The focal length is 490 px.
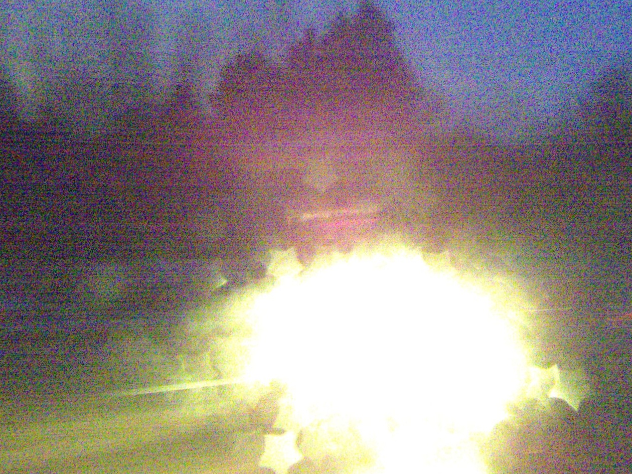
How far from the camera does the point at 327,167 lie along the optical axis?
1995 cm

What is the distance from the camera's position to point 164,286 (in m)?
12.7

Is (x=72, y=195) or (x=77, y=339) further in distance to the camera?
(x=72, y=195)

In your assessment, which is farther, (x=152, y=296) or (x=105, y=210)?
(x=105, y=210)

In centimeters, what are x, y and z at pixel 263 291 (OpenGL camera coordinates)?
(-144, -147, -1376)

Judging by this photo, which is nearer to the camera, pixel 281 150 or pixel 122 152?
pixel 122 152

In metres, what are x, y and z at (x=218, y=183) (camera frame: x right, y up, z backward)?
(-3.11, 1.63, -16.15)

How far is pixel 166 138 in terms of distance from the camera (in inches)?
712

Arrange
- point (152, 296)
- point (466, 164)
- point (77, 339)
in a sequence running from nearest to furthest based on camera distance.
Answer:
point (77, 339)
point (152, 296)
point (466, 164)

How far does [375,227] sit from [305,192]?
280 cm

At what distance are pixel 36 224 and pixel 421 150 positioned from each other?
623 inches

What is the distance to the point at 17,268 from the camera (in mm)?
12245

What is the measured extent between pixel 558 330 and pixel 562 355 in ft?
0.80

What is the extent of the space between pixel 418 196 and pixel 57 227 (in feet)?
38.8

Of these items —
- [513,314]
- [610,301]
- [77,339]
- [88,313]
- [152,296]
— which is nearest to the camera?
[513,314]

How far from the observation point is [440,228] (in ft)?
64.0

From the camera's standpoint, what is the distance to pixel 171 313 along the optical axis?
11.8m

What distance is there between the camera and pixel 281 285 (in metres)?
14.3

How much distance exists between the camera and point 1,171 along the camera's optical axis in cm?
1449

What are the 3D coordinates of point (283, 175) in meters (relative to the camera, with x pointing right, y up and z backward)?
(-1.13, 2.11, -17.76)

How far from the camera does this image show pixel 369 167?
2040cm

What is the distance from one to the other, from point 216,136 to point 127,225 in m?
5.48

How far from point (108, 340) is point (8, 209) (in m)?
5.99
